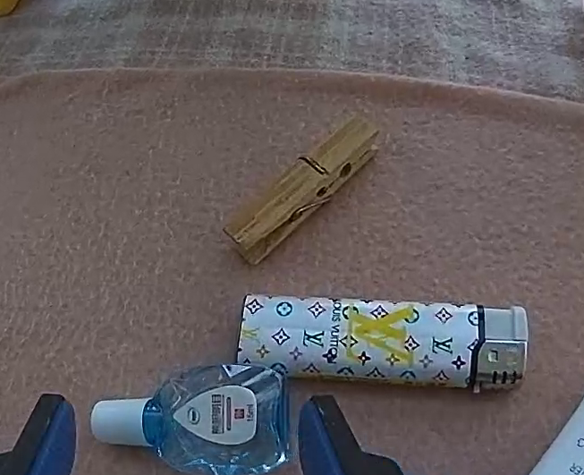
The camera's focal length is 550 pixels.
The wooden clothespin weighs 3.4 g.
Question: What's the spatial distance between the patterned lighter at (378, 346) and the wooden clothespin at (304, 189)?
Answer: 5.4 cm.

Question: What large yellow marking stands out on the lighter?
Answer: A large yellow LV monogram stands out on it.

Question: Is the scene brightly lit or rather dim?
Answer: The scene is rather dim, with soft, muted light.

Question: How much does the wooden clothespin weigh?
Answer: 3.4 g

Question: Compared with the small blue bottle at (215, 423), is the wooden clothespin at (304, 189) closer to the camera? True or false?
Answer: False.

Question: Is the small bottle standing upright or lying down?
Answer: The small bottle is lying on its side.

